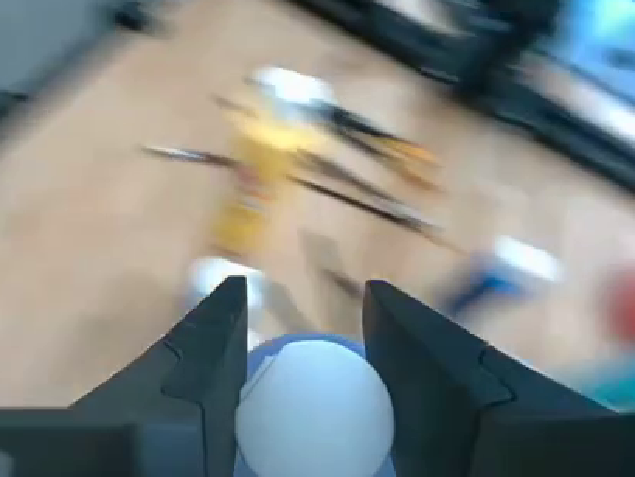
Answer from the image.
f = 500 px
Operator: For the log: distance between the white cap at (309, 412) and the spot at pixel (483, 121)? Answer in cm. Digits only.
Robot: 60.2
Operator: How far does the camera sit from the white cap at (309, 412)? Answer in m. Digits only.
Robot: 0.082
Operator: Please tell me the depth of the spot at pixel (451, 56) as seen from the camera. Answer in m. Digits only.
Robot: 0.622
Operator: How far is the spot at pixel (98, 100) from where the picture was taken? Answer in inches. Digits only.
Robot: 17.4
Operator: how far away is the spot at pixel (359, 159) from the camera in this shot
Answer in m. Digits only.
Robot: 0.519
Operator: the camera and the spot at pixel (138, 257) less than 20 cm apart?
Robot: no
